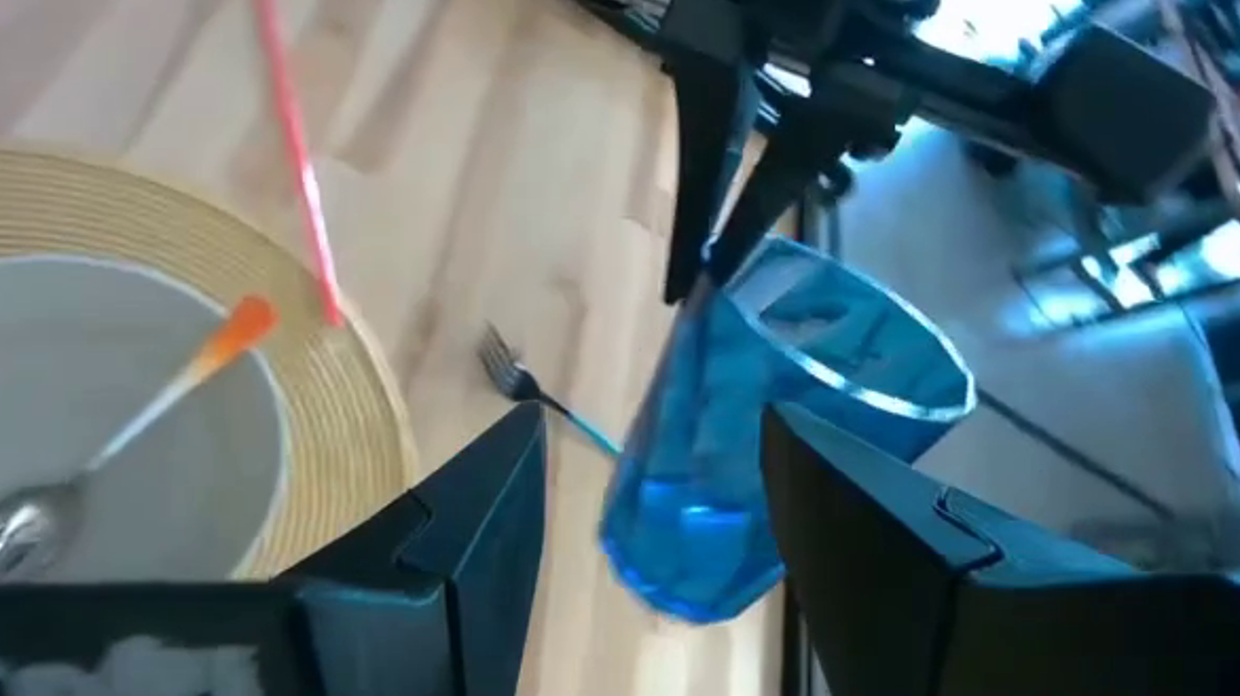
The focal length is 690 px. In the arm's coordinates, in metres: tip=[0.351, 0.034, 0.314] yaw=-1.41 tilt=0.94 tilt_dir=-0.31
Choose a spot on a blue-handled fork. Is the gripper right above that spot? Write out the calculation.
Blue-handled fork: pixel (513, 377)
Spot straight below the gripper: (296, 580)
Offset right in the picture ~ 0.116 m
Offset up in the picture ~ 0.137 m
Picture right, in the arm's axes = (cos(yaw), sin(yaw)) = (cos(-1.41), sin(-1.41)) = (0.160, -0.987)
Picture up, in the arm's axes = (-sin(yaw), cos(yaw)) = (0.987, 0.160)
Move = offset right * picture right + offset up * picture up = 0.116 * (0.160, -0.987) + 0.137 * (0.987, 0.160) = (0.154, -0.093) m
Target = tip + move = (0.351, 0.034) + (0.154, -0.093) = (0.505, -0.059) m
Distance to move = sqrt(0.154**2 + (-0.093)**2) = 0.180 m
Lined up (within 0.02 m)? 0.180 >= 0.02, so no
